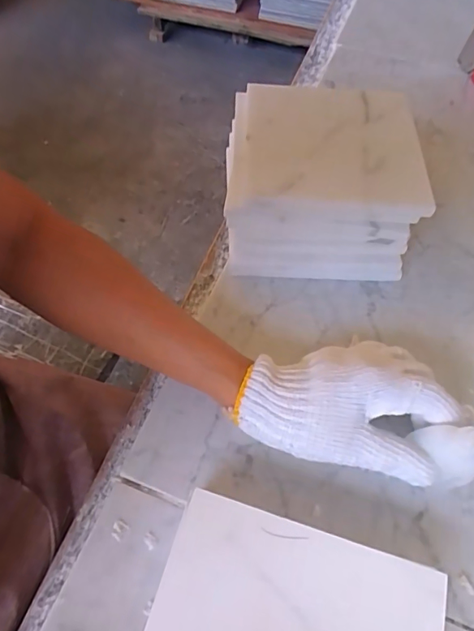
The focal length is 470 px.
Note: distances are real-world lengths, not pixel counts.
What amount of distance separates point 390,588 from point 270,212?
0.267 meters

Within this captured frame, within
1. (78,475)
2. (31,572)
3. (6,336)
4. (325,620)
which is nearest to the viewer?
(325,620)

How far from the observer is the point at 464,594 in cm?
29.4

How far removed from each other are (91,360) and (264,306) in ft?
0.828

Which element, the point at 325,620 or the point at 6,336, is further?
the point at 6,336

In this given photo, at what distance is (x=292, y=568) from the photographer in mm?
264

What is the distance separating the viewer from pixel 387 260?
409 mm

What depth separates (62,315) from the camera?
0.328 metres

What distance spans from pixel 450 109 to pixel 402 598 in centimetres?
52.9

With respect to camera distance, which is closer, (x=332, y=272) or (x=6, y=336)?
(x=332, y=272)

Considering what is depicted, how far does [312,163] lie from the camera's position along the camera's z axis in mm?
383

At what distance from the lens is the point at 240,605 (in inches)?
10.02

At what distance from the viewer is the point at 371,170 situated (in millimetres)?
385

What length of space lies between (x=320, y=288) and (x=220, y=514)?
0.709ft

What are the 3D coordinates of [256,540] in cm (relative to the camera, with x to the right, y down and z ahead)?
(1.1, 13.1, 27.0)

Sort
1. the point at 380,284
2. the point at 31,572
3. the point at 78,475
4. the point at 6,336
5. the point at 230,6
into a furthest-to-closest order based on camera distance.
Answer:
the point at 230,6 → the point at 6,336 → the point at 380,284 → the point at 78,475 → the point at 31,572

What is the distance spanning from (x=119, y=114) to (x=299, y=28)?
0.887m

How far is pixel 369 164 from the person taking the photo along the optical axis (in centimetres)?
38.9

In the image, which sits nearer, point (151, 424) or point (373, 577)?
point (373, 577)

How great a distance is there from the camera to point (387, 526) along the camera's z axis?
0.313 m

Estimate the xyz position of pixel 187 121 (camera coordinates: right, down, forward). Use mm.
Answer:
(-199, -775, 1857)

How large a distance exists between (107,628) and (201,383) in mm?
155

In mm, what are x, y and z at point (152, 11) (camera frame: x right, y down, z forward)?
(-373, -1351, 2072)
